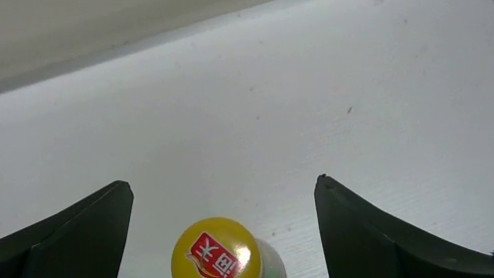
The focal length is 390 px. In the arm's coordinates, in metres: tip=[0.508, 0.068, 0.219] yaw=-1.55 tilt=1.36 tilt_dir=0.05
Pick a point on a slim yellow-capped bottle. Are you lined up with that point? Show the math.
Slim yellow-capped bottle: pixel (216, 263)
Spot straight below the gripper: (262, 271)
Offset right in the picture ≈ -0.003 m
Offset up in the picture ≈ -0.027 m (measured parallel to the ground, though from here the point appears above the landing spot)
Picture right, in the arm's axes = (cos(yaw), sin(yaw)) = (cos(-1.55), sin(-1.55)) = (0.021, -1.000)
Picture up, in the arm's axes = (-sin(yaw), cos(yaw)) = (1.000, 0.021)
Move = offset right · picture right + offset up · picture up = -0.003 · (0.021, -1.000) + (-0.027) · (1.000, 0.021) = (-0.027, 0.002) m
Target = tip + move = (0.508, 0.068) + (-0.027, 0.002) = (0.481, 0.070) m
Distance to move = √((-0.027)² + 0.002²) = 0.027 m
Lined up (within 0.02 m)? 0.027 ≥ 0.02, so no
